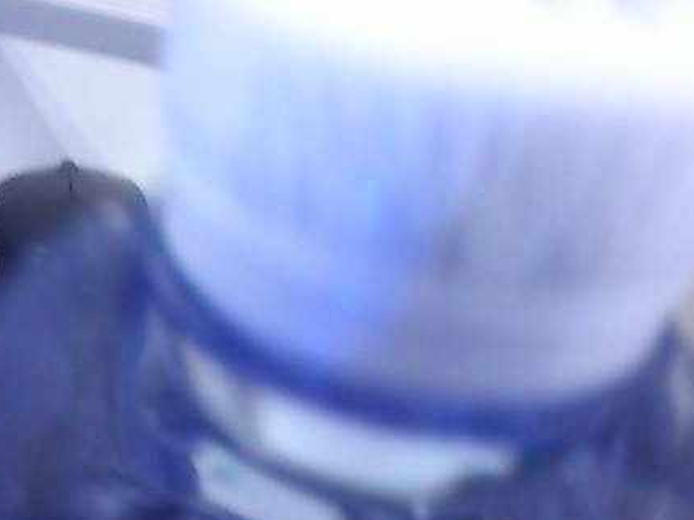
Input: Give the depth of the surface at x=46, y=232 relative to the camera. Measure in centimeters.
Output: 27.8 centimeters
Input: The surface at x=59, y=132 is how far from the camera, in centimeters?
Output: 34.4 centimeters
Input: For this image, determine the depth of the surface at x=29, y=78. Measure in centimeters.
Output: 33.2 centimeters
